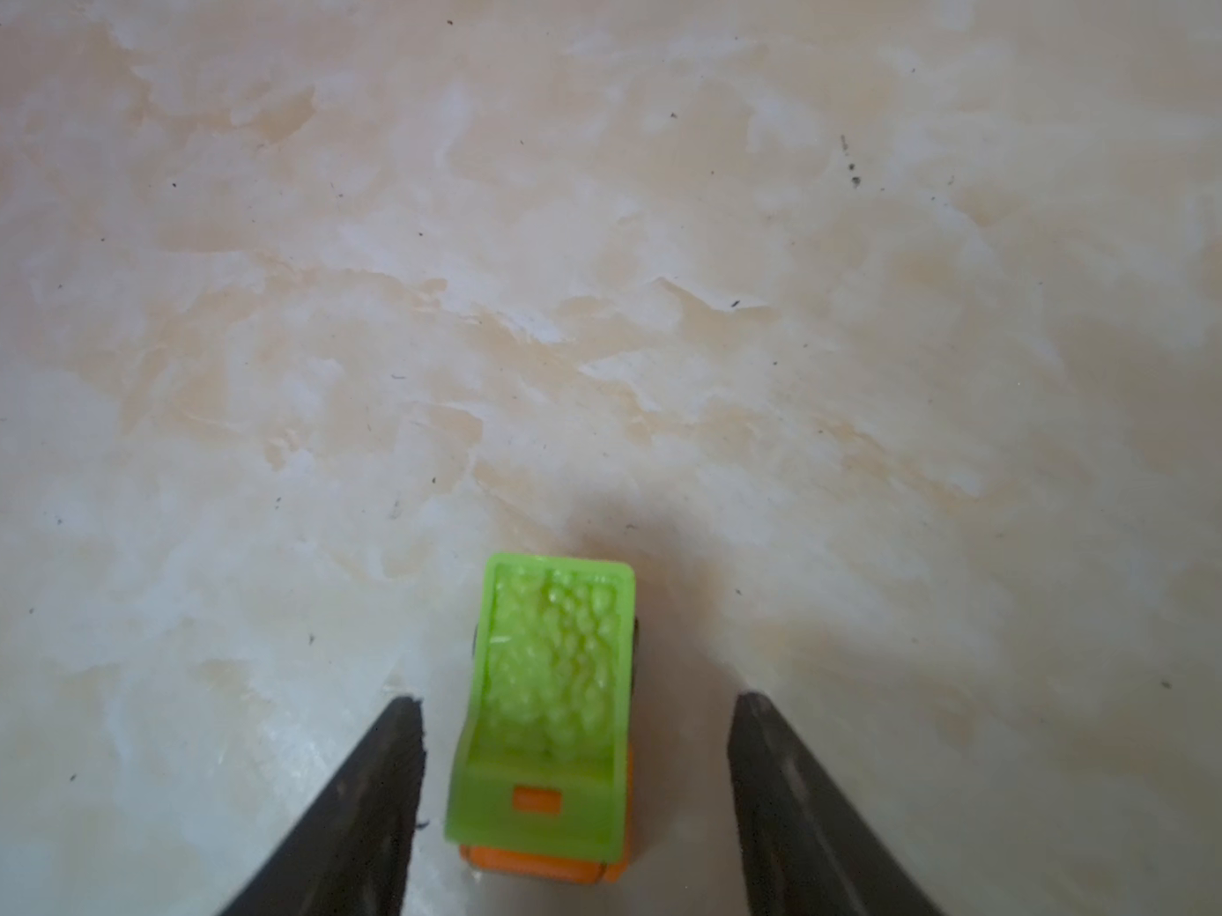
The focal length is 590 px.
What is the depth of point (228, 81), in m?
0.187
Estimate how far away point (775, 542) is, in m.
0.120
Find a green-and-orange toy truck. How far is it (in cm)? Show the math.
Pixel: (554, 690)
Endpoints: (468, 708), (628, 724)
Span in the image = sqrt((628 - 468)**2 + (724 - 708)**2) = 161 px
Actual span ~ 2.5 cm
Distance from the camera = focal length * actual span / span in the image = 590 * 2.5 / 161 = 9.2 cm
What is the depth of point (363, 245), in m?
0.159
